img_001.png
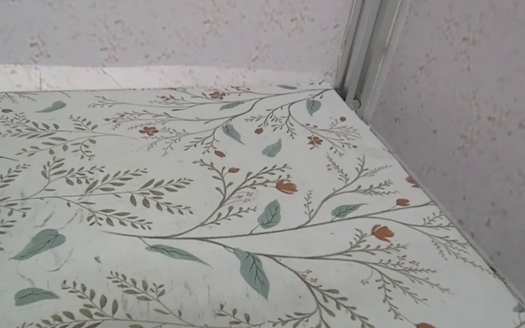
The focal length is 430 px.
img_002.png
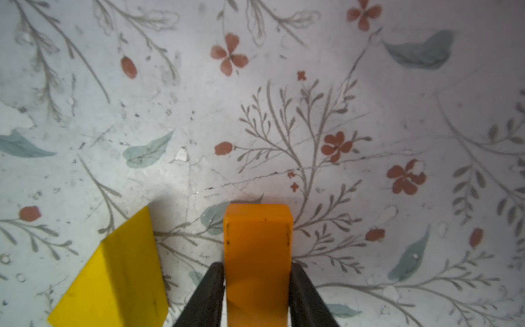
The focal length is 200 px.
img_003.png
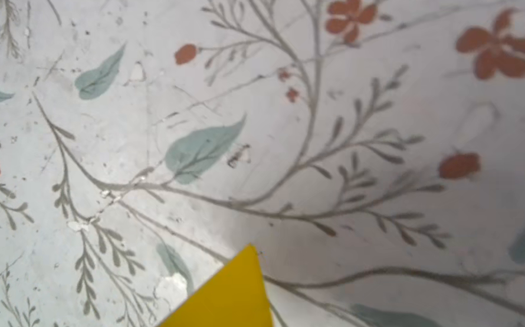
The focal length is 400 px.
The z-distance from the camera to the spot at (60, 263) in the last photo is 0.150m.
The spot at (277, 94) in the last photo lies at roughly 0.122m from the camera.
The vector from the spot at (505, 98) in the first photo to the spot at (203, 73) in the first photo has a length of 0.284m.
